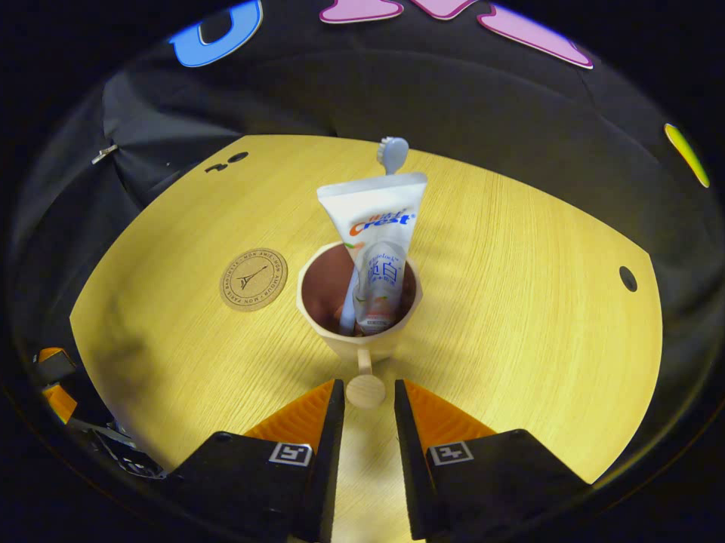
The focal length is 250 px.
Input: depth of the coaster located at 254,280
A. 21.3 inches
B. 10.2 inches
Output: B
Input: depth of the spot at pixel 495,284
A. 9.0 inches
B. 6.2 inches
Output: A
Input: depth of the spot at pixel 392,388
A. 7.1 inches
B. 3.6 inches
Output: A
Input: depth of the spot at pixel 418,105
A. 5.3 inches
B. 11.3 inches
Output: B
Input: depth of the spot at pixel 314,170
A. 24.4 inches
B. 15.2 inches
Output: B
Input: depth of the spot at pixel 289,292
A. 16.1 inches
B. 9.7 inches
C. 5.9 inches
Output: B
